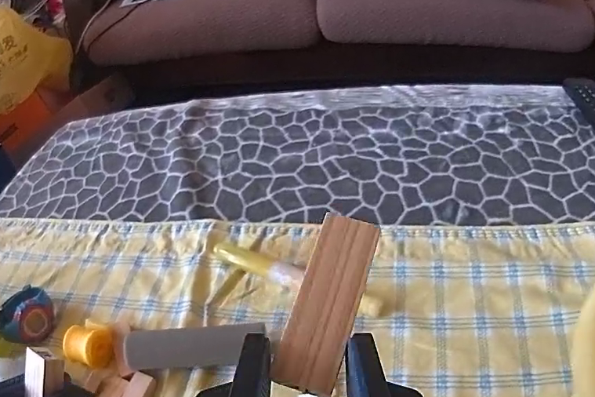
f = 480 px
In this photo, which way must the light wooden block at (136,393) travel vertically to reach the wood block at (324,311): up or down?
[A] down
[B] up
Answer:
B
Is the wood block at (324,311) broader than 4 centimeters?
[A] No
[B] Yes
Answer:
A
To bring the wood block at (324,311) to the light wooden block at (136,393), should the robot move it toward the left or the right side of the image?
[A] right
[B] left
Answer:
B
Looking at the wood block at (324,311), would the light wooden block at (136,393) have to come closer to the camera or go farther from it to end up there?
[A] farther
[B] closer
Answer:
B
